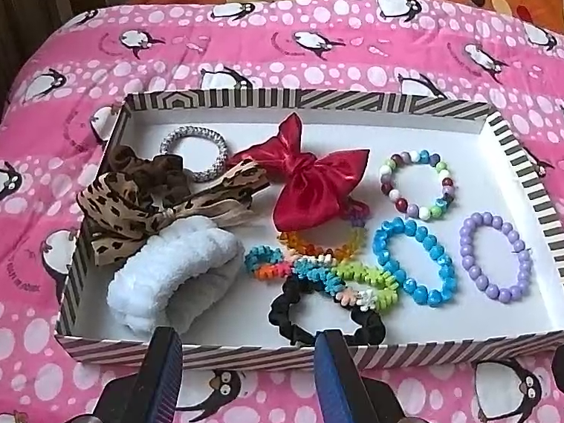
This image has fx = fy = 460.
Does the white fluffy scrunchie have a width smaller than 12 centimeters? Yep.
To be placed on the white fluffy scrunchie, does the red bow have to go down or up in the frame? Down.
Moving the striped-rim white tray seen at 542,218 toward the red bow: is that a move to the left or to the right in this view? Left.
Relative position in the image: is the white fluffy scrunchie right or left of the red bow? Left.
